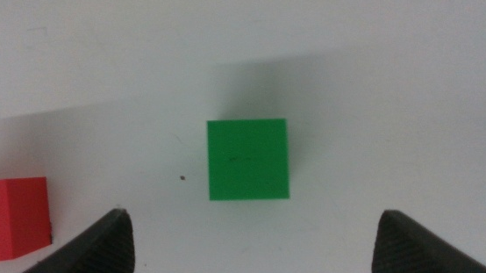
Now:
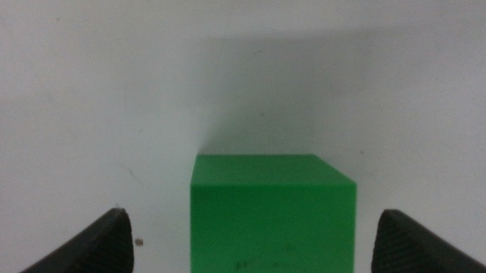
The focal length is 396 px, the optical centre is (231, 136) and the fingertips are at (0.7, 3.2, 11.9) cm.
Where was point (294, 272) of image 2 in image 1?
[259, 164]
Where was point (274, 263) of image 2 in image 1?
[247, 158]
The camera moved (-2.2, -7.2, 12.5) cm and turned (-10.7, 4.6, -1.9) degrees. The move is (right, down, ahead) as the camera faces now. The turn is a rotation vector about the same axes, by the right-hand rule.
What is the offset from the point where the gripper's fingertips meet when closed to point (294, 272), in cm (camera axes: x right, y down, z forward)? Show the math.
Match in image 1: (259, 164)
Lens distortion: small
Corrected for the turn = (259, 164) rotated by (10.7, -4.6, 1.9) degrees = (227, 90)
Disparity in y = 90 - 272 = -182 px
Pixels from centre = 90 - 136 = -46 px
Depth = (focal length · move down - pixels from centre · move ahead) / disparity = (396 · (-7.2) - (-46) · 12.5) / (-182) = (-2851.2 - (-575)) / (-182) = -2276.2 / (-182) = 12.5 cm
Right of the camera = (x - centre x) · depth / focal length = (294 - 231) · 12.5 / 396 = 2.0 cm
Down from the camera = (y - centre y) · depth / focal length = (272 - 136) · 12.5 / 396 = 4.3 cm
From the fingertips = (right, down, depth) - fingertips = (2.0, 4.3, 12.5) - (0.7, 3.2, 11.9) = (1.3, 1.1, 0.6) cm
If I closed now, would that point be between the fingertips? maybe
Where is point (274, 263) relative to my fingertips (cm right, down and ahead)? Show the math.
Match in image 1: (247, 158)
Lens distortion: small
Corrected for the turn = (247, 158) rotated by (10.7, -4.6, 1.9) degrees = (216, 84)
Disparity in y = 84 - 263 = -179 px
Pixels from centre = 84 - 136 = -52 px
Depth = (focal length · move down - pixels from centre · move ahead) / disparity = (396 · (-7.2) - (-52) · 12.5) / (-179) = (-2851.2 - (-650)) / (-179) = -2201.2 / (-179) = 12.3 cm
Right of the camera = (x - centre x) · depth / focal length = (274 - 231) · 12.3 / 396 = 1.3 cm
Down from the camera = (y - centre y) · depth / focal length = (263 - 136) · 12.3 / 396 = 3.9 cm
From the fingertips = (right, down, depth) - fingertips = (1.3, 3.9, 12.3) - (0.7, 3.2, 11.9) = (0.6, 0.7, 0.4) cm
If I closed now, would that point be between the fingertips? yes
